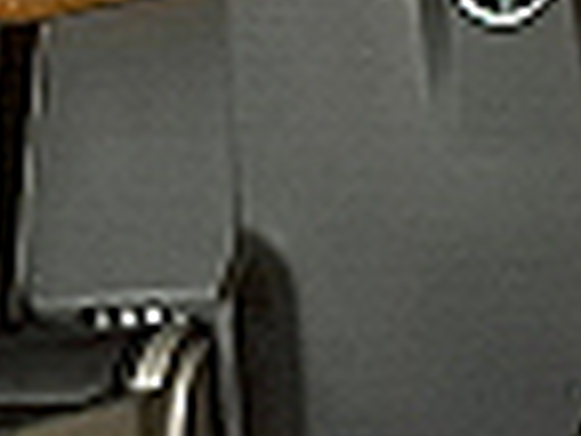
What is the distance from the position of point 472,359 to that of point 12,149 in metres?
0.36

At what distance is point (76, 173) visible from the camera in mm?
534

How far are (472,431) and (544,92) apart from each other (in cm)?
19.1

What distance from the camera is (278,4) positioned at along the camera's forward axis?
465 millimetres

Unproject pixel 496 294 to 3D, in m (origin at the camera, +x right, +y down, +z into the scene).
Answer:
(0.113, 0.042, 0.408)

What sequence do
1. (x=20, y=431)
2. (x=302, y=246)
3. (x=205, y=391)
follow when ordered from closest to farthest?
1. (x=20, y=431)
2. (x=205, y=391)
3. (x=302, y=246)

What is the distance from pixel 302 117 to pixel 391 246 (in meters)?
0.10

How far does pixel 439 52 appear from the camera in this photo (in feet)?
1.41

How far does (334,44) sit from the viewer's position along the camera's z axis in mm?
449

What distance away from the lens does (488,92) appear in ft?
1.38

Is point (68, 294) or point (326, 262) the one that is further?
point (68, 294)

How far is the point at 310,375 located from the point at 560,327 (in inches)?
5.46

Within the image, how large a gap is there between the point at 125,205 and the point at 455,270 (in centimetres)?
23.6

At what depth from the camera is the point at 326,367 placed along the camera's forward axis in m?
0.42

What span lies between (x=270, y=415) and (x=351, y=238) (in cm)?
11.2

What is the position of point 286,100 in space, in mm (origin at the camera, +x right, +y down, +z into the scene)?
(-3, -74, 454)

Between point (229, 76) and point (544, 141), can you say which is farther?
point (229, 76)

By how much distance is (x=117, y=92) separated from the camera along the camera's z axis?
541 mm

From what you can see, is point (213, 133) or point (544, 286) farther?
point (213, 133)

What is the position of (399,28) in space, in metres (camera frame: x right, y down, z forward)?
(0.065, -0.114, 0.437)

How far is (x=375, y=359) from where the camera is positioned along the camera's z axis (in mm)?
417

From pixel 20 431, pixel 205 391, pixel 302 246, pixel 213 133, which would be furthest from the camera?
pixel 213 133

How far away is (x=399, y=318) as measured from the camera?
1.370 feet
